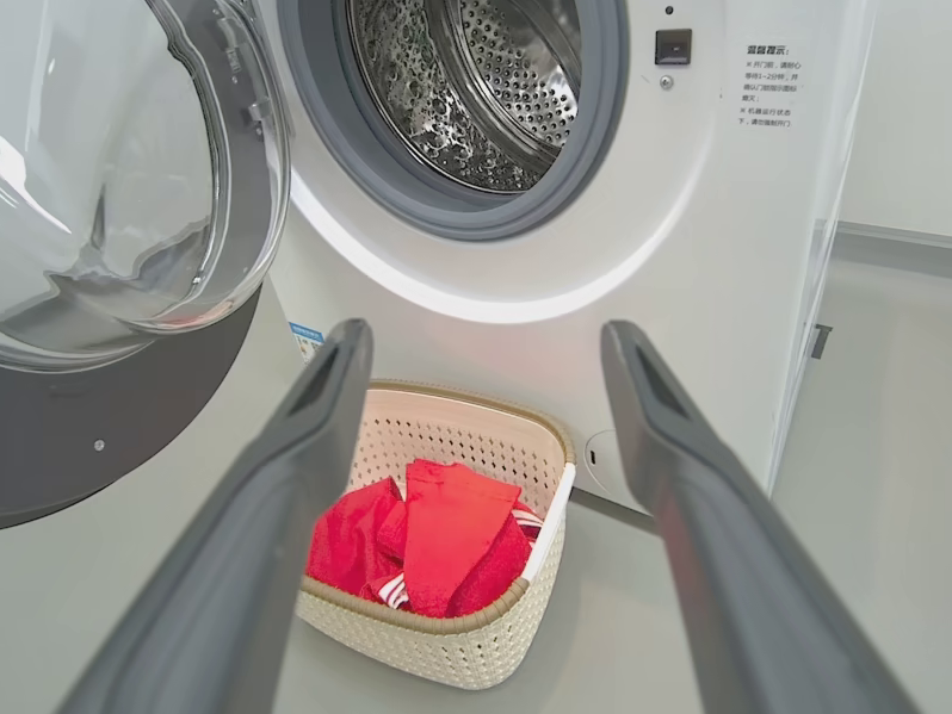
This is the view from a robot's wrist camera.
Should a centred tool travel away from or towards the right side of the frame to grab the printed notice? towards
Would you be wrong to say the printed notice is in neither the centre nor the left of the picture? no
